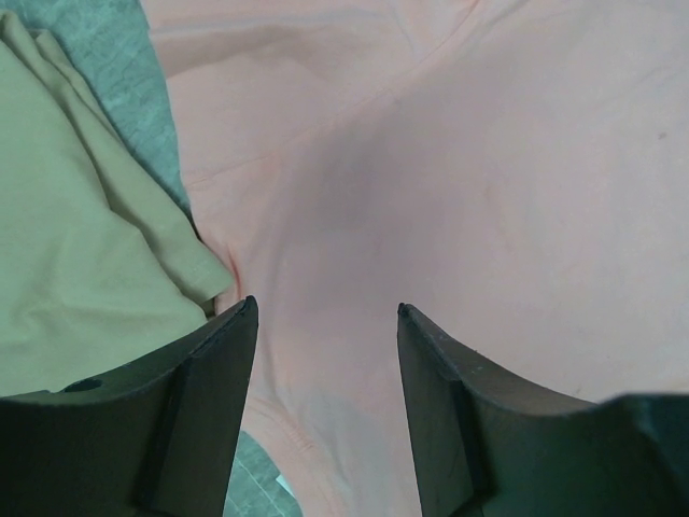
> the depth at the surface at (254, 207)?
26.5 cm
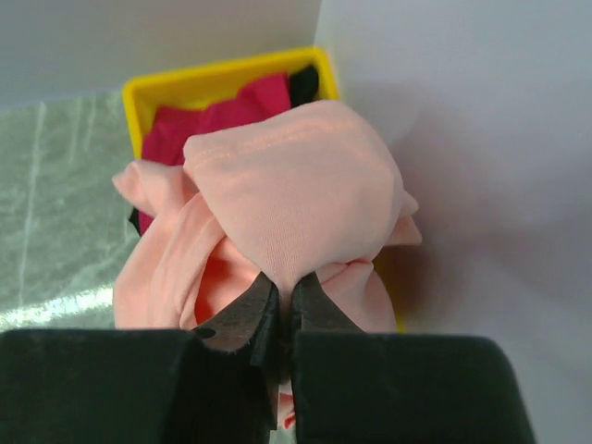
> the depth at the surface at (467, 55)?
21.1 cm
